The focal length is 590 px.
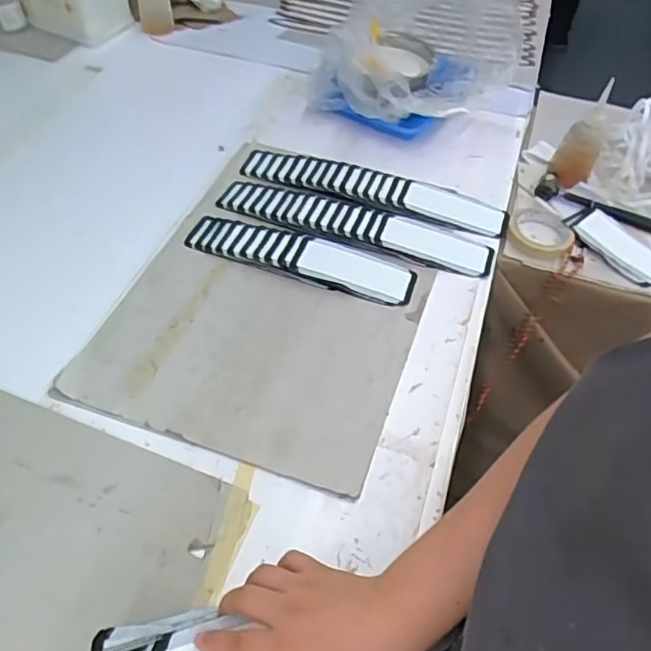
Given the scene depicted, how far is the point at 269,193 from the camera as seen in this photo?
902mm

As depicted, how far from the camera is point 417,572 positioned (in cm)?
39.7

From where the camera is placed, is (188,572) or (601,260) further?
(601,260)

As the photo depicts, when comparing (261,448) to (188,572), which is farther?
(261,448)

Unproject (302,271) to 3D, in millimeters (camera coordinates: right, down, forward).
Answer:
(-30, -72, 786)

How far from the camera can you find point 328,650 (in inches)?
14.92

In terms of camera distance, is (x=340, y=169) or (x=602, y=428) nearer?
(x=602, y=428)

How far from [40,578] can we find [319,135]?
80.2 centimetres

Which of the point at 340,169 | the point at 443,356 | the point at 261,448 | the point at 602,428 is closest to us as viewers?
the point at 602,428

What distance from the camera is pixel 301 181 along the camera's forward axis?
3.015ft

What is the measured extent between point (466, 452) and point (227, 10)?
111.9 centimetres

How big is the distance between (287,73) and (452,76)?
1.028ft

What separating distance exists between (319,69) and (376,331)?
580 mm

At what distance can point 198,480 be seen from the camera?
597mm

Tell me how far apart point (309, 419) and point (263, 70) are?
2.652 ft

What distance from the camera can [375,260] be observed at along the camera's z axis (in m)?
0.808

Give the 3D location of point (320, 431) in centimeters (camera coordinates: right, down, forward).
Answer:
(-0.5, 11.5, 63.8)

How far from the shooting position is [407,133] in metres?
1.002

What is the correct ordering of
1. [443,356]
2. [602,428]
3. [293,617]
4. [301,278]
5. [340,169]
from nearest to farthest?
[602,428]
[293,617]
[443,356]
[301,278]
[340,169]

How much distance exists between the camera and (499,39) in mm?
1196

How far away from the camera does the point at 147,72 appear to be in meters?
1.173

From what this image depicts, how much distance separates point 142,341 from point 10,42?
0.927 metres

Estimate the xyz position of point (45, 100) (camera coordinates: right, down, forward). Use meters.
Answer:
(-0.550, -0.443, 1.159)
